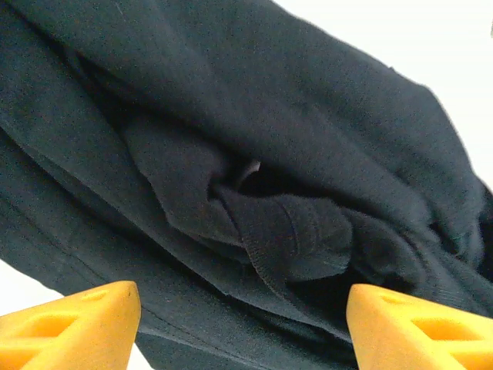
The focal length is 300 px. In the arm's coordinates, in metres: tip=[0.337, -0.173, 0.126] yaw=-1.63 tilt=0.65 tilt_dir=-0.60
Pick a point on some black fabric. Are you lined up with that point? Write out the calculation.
Black fabric: at (144, 109)
Going straight down, the gripper lands at: (214, 277)
Offset right in the image ≈ -0.030 m
Offset up in the image ≈ 0.065 m
Image right, in the arm's axes = (cos(yaw), sin(yaw)) = (cos(-1.63), sin(-1.63)) = (-0.059, -0.998)
Image up, in the arm's axes = (-sin(yaw), cos(yaw)) = (0.998, -0.059)
Move = offset right × image right + offset up × image up = -0.030 × (-0.059, -0.998) + 0.065 × (0.998, -0.059) = (0.067, 0.026) m
New position = tip + move = (0.337, -0.173) + (0.067, 0.026) = (0.404, -0.147) m
Length of the move = √(0.067² + 0.026²) = 0.072 m
Lined up (within 0.02 m)? 0.072 ≥ 0.02, so no
